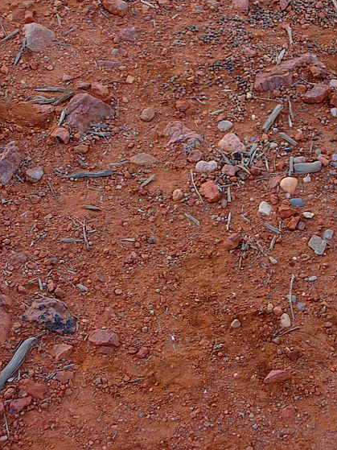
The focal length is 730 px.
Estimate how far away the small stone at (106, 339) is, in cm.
207.2
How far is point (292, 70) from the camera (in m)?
2.785
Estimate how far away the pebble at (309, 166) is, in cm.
250.4
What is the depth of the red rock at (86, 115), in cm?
265.8
